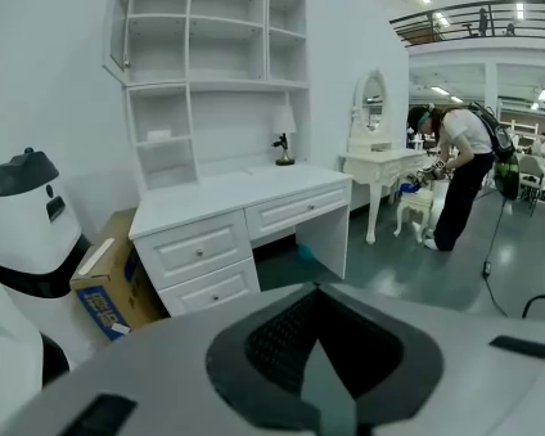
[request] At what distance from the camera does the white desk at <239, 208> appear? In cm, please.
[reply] 77.3
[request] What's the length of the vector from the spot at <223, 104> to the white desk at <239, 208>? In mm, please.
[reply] 819
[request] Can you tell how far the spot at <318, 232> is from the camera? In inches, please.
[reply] 57.3
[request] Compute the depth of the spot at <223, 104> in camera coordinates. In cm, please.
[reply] 115.2
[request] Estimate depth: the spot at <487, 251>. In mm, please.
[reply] 1189
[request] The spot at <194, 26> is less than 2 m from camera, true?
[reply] Yes
